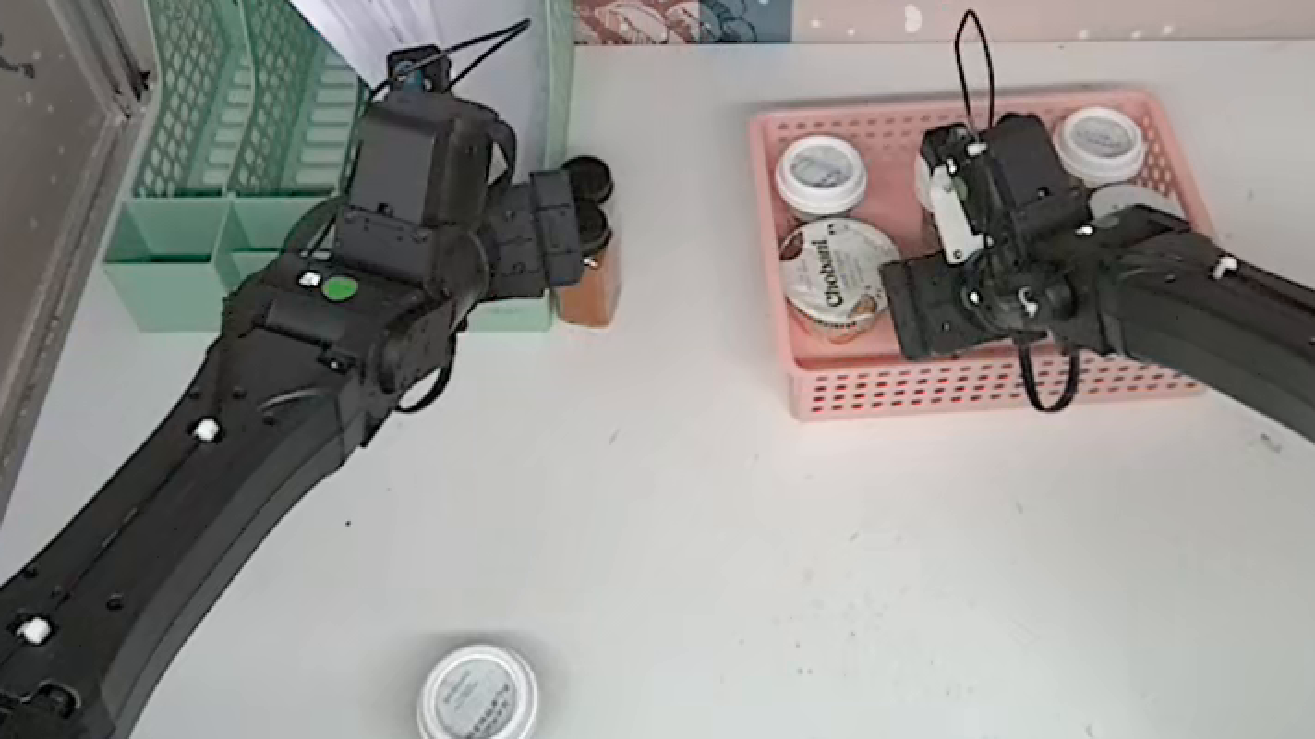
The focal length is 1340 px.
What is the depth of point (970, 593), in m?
0.911
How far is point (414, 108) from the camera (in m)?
0.649
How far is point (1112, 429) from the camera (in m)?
0.992
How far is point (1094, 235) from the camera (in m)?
0.735
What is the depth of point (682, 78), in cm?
124.6
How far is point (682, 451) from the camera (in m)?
0.984
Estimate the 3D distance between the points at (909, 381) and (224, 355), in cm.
52.8
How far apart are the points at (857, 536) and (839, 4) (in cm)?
51.3
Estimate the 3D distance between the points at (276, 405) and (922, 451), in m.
0.564
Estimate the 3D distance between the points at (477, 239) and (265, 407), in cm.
20.7
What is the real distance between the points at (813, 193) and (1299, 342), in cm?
50.3
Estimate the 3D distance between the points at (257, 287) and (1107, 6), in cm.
88.4
